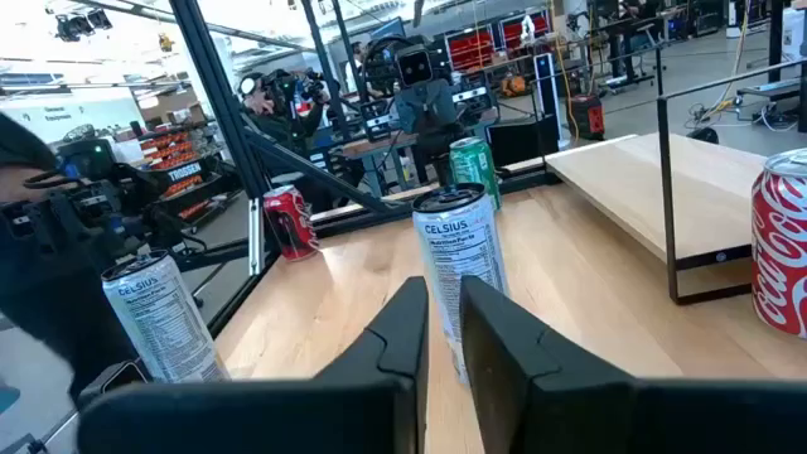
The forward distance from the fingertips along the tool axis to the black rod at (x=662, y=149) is 22.2 cm.
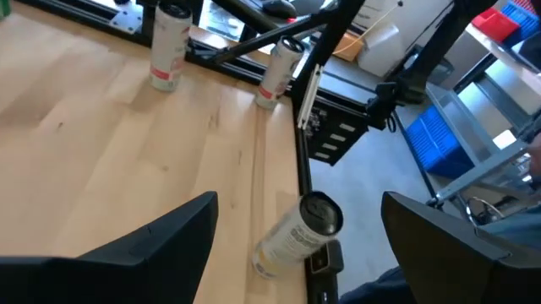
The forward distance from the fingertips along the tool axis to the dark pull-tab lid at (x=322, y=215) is 15.9 cm.
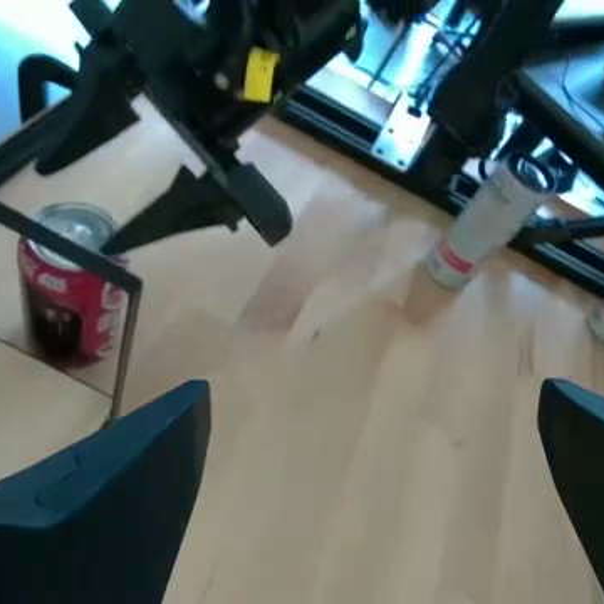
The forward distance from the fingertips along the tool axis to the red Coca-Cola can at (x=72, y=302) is 22.1 cm.
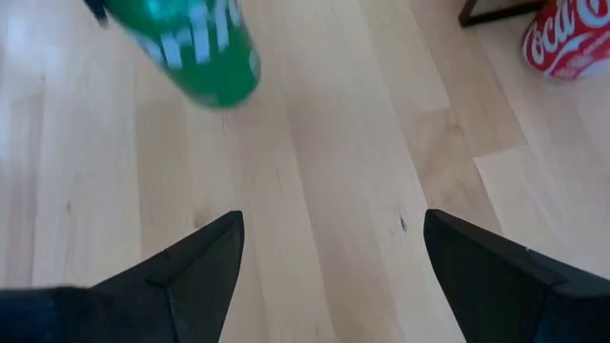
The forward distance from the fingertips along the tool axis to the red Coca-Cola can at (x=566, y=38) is 15.3 cm.
